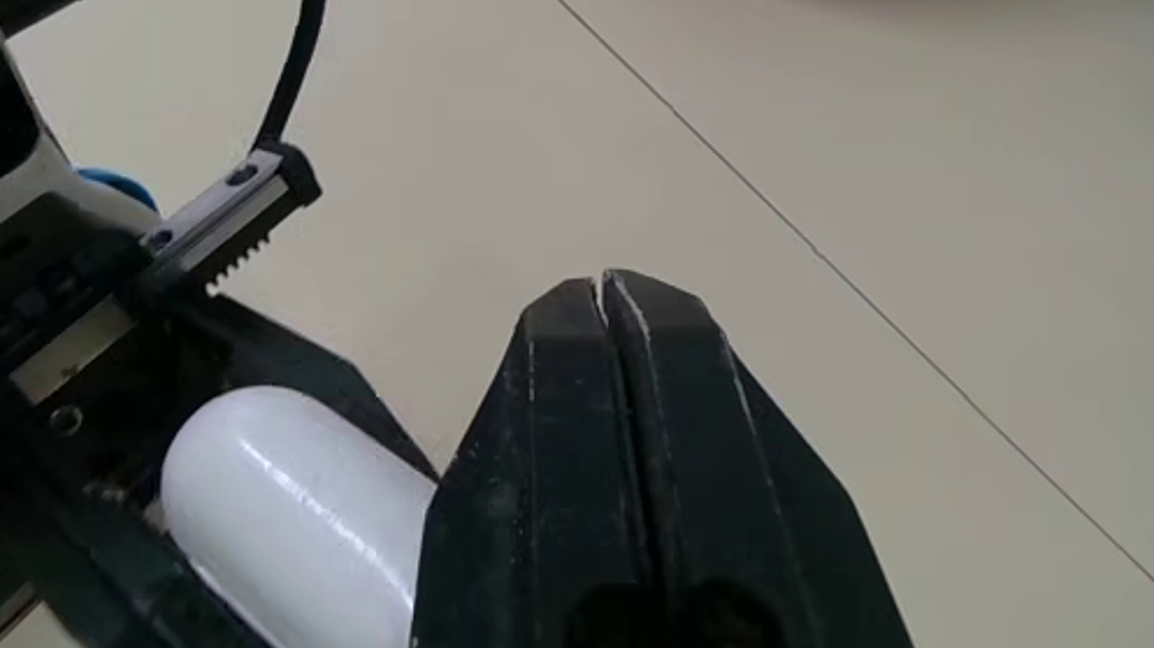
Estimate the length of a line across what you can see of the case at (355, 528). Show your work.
Real size ≈ 2.3 cm
Edge pixels: (254, 626), (414, 472)
Size in pixels = √((414 − 254)² + (626 − 472)²) = 222 px
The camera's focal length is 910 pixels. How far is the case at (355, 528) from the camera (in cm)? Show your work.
Depth = focal length × real size ÷ size in pixels = 910 × 2.3 ÷ 222 = 9.4 cm
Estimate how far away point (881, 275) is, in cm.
31.8
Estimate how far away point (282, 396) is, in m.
0.11
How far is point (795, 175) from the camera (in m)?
0.36
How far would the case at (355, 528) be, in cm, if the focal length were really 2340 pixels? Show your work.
Depth = focal length × real size ÷ size in pixels = 2340 × 2.3 ÷ 222 = 24.2 cm
